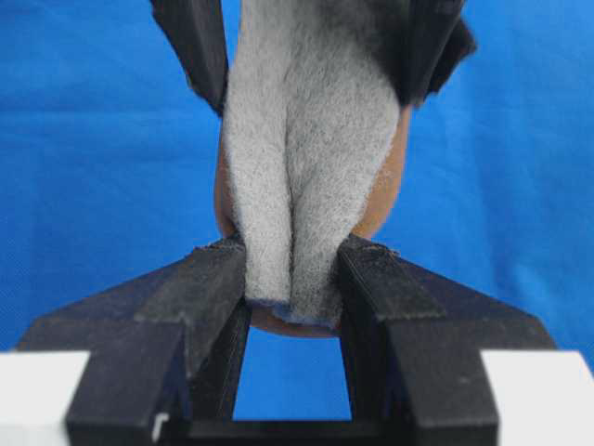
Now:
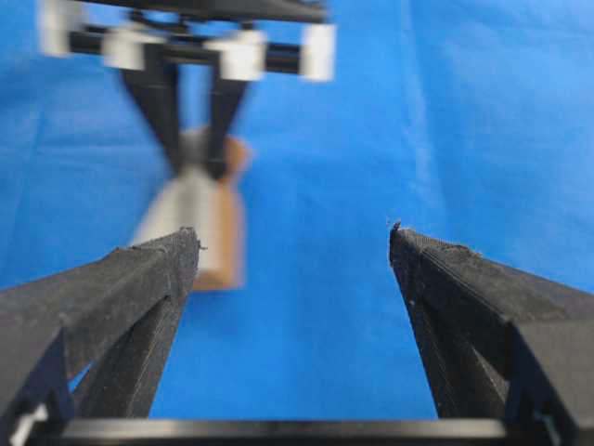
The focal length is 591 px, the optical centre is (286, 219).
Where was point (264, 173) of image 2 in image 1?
hidden
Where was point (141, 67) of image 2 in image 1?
moved
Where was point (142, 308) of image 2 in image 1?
on the gripper
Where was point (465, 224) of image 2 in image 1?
[509, 229]
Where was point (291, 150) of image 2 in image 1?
hidden
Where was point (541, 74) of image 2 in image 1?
out of view
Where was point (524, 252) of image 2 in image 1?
[582, 269]
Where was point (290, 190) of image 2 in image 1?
hidden
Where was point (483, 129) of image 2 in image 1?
[536, 95]
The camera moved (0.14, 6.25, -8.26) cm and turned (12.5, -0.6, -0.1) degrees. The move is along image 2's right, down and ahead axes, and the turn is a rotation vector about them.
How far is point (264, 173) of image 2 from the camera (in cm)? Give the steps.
Match in image 1: hidden, so can't triangulate
Depth ≈ 38.2 cm
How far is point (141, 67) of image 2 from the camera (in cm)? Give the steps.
Match in image 1: it moved, so can't triangulate
Depth ≈ 27.5 cm
